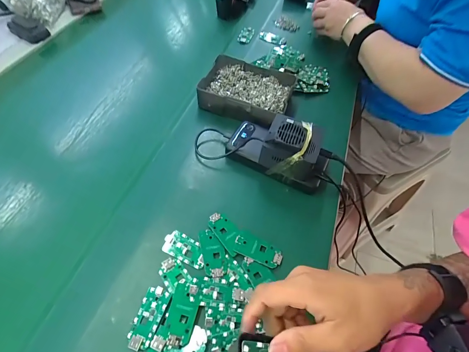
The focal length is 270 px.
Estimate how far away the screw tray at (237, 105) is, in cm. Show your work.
Endpoints: (199, 81), (287, 105)
True size ≈ 16.7 cm
Size in the image = √((287 - 199)² + (105 - 81)²) = 91 px
Depth = focal length × true size / size in the image = 270 × 16.7 / 91 = 49.5 cm
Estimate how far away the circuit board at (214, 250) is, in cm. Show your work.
Endpoints: (208, 229), (218, 277)
True size ≈ 6.3 cm
Size in the image = √((218 - 208)² + (277 - 229)²) = 49 px
Depth = focal length × true size / size in the image = 270 × 6.3 / 49 = 34.7 cm
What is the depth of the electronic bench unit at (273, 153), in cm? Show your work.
Endpoints: (234, 132), (325, 171)
True size ≈ 15.1 cm
Size in the image = √((325 - 234)² + (171 - 132)²) = 99 px
Depth = focal length × true size / size in the image = 270 × 15.1 / 99 = 41.2 cm
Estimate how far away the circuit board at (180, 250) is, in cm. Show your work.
Endpoints: (164, 239), (203, 260)
True size ≈ 5.9 cm
Size in the image = √((203 - 164)² + (260 - 239)²) = 44 px
Depth = focal length × true size / size in the image = 270 × 5.9 / 44 = 36.2 cm
